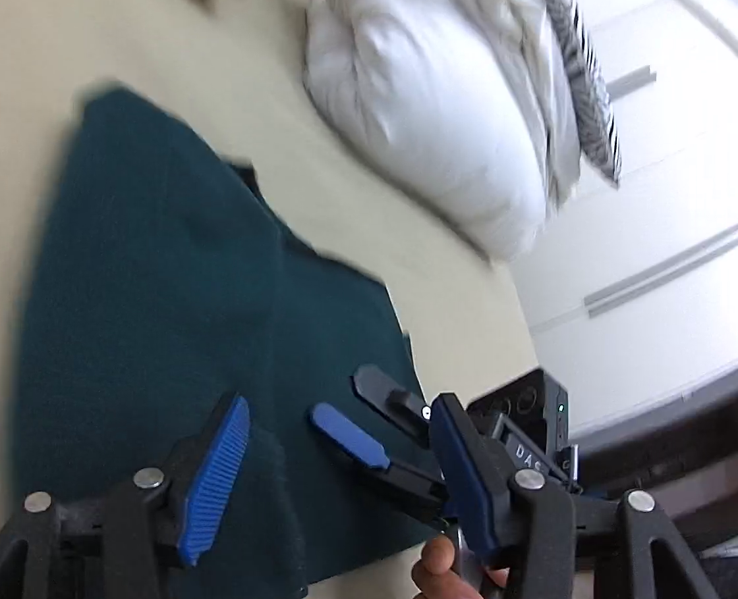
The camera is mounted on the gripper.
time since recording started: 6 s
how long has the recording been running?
It's been running for 6 s.

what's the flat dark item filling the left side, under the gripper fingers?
dark teal cloth, looks folded

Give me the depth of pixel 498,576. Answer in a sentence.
The depth is 21.0 cm.

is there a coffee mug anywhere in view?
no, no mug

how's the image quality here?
It's a bit soft and blurry, with the right side bright and washed out.

